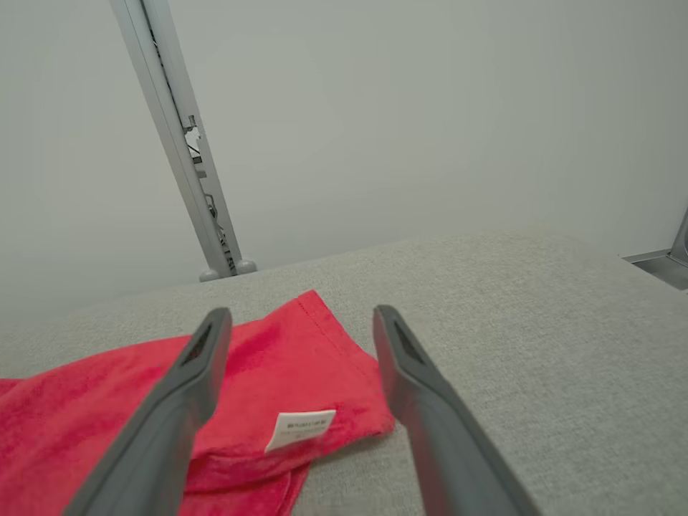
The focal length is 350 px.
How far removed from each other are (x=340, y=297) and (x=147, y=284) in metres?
0.47

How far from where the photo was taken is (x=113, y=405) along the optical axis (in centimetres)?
17.9

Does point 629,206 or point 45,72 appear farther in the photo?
point 629,206

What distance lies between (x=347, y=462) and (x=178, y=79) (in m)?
0.53

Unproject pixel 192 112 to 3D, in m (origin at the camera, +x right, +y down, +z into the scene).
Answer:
(-0.229, -0.221, 0.507)

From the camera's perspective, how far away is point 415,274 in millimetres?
337

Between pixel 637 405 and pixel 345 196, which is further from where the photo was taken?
pixel 345 196

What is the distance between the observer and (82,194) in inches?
20.13

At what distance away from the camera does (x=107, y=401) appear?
0.18 meters

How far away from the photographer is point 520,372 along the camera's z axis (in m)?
0.23

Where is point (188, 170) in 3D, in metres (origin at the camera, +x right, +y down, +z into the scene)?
(-0.250, -0.142, 0.542)

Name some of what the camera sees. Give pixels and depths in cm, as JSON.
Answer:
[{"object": "small white label", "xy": [302, 427], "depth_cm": 15.8}]

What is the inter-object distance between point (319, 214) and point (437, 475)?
1.912ft

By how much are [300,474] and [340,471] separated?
2.1cm

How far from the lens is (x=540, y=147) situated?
661 mm

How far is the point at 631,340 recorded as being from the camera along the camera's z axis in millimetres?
254

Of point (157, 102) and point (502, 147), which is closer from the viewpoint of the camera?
point (157, 102)

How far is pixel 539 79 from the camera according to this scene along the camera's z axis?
0.60m
